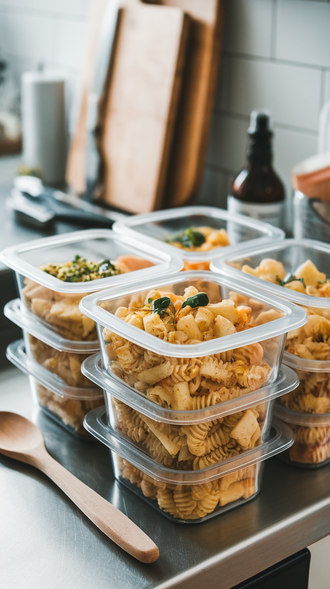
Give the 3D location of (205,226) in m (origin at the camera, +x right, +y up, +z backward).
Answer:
(0.06, 0.11, -1.03)

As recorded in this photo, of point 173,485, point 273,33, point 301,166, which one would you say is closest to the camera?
point 173,485

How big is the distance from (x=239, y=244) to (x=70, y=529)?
1.36 feet

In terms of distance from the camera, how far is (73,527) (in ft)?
2.09

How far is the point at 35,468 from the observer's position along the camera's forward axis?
74cm

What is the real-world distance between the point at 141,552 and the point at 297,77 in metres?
0.91

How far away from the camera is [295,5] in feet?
3.71

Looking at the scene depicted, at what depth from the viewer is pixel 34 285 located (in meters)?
0.77

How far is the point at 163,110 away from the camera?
4.25ft

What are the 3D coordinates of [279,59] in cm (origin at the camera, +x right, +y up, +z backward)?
(21, 44, -120)

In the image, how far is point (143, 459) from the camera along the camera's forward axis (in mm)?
628

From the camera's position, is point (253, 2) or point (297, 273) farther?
point (253, 2)

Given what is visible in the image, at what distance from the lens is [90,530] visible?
24.9 inches

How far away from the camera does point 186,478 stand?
60cm

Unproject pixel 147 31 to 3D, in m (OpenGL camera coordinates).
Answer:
(-0.04, 0.55, -1.33)

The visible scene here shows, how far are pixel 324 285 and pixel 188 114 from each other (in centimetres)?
68

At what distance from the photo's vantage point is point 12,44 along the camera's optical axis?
2023mm

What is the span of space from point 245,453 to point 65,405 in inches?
10.0

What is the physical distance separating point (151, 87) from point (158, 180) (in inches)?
7.6

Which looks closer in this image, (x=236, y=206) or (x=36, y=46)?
(x=236, y=206)

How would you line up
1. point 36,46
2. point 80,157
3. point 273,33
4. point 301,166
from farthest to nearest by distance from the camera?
point 36,46
point 80,157
point 273,33
point 301,166

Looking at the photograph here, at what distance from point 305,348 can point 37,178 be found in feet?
3.50
